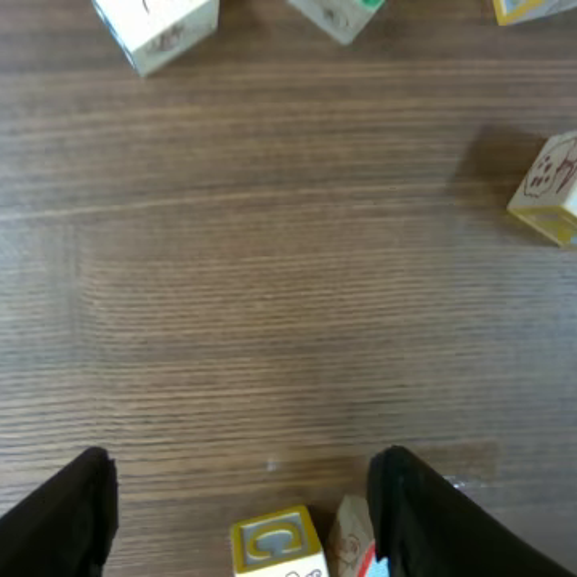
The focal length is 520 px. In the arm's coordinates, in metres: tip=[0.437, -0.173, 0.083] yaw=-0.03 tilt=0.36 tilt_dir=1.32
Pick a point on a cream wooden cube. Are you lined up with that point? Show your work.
Cream wooden cube: at (276, 545)
Where the gripper would land: (228, 356)
Gap right in the image ~ 0.017 m
Gap up in the image ~ -0.064 m
Image right, in the arm's axes = (cos(yaw), sin(yaw)) = (cos(-0.03), sin(-0.03)) = (1.000, -0.030)
Image up, in the arm's axes = (-sin(yaw), cos(yaw)) = (0.030, 1.000)
Move = gap right * image right + gap up * image up = 0.017 * (1.000, -0.030) + (-0.064) * (0.030, 1.000) = (0.015, -0.065) m
New position = tip + move = (0.437, -0.173) + (0.015, -0.065) = (0.452, -0.238) m
Length of the move = sqrt(0.015**2 + (-0.065)**2) = 0.067 m
Lined up (within 0.02 m)? 0.067 >= 0.02, so no
